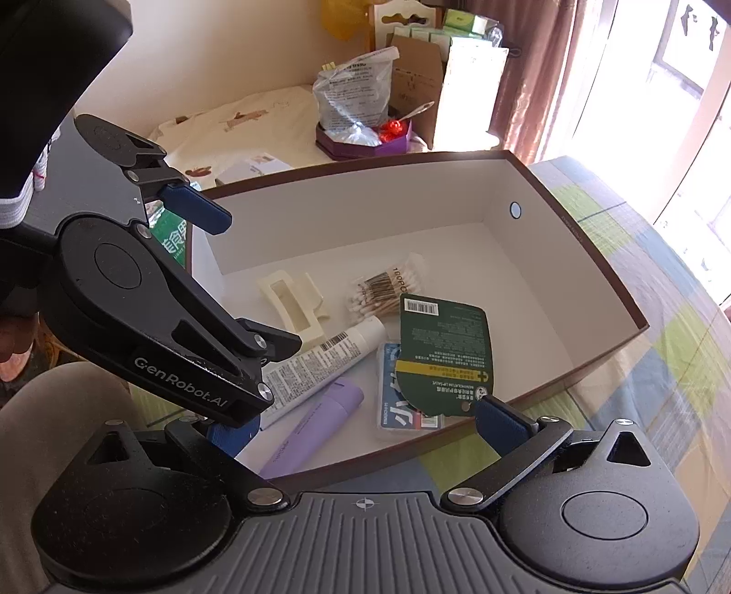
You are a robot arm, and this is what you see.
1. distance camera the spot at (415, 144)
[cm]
around 102.8 cm
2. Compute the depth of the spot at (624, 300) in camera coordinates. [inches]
around 9.5 in
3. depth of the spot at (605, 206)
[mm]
around 492 mm
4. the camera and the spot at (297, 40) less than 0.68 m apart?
no
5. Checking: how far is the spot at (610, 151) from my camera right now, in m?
around 1.298 m
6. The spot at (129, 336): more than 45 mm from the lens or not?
yes
